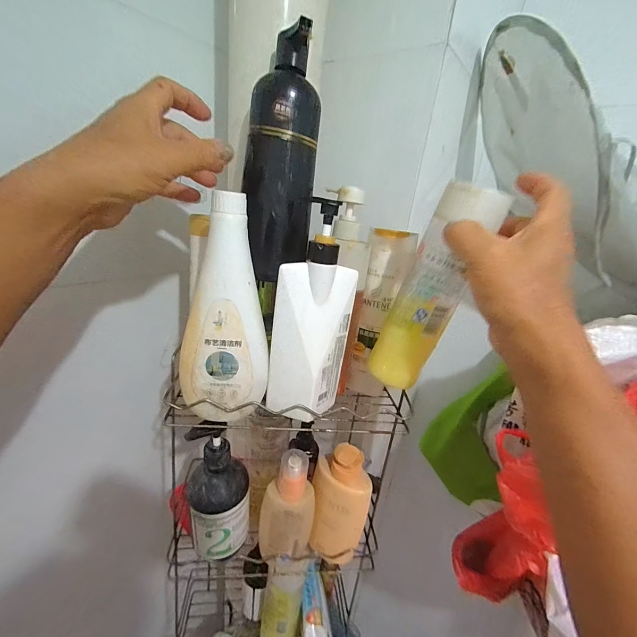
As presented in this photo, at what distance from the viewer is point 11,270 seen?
0.203 meters

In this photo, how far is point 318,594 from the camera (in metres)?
0.500

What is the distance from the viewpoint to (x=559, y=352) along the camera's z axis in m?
0.194

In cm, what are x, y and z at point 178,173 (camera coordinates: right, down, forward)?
(-11.1, -11.5, 25.1)

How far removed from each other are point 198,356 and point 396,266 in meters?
0.241

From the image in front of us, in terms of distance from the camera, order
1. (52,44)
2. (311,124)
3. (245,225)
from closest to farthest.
(245,225)
(311,124)
(52,44)

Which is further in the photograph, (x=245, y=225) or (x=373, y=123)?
(x=373, y=123)

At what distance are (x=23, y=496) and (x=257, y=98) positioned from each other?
605 mm

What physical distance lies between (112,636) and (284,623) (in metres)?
0.650

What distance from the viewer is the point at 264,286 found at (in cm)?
36.0

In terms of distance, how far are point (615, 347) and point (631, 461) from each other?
0.243 metres

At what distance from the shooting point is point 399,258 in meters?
0.373

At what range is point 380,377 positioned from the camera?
0.347 meters

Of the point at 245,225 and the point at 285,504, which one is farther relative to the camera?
the point at 285,504

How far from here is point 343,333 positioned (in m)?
0.340

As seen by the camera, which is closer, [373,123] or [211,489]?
[211,489]

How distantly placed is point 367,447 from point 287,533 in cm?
22.1

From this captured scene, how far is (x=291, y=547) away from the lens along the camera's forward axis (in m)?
0.402

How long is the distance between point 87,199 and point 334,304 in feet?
0.702

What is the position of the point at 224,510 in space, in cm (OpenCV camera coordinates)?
(-10.9, 22.1, 36.5)

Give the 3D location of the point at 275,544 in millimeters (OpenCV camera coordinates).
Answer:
(-54, 284, 397)

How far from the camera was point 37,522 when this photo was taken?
1.564ft

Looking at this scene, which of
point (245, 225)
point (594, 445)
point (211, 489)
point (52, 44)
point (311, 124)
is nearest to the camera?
point (594, 445)
